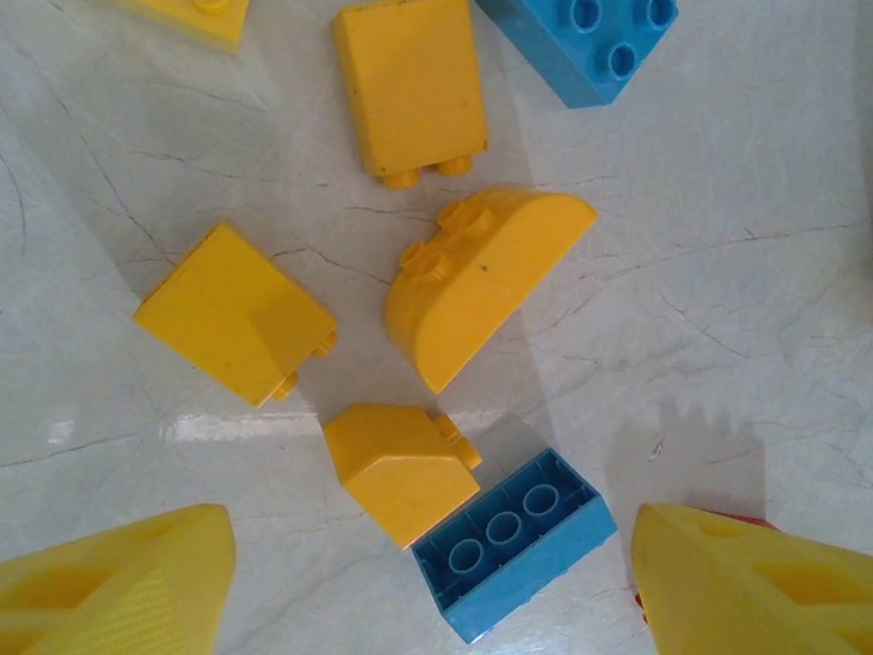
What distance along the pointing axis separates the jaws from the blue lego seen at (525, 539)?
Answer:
About 6.2 centimeters
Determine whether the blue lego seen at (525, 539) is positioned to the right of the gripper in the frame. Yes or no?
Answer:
Yes
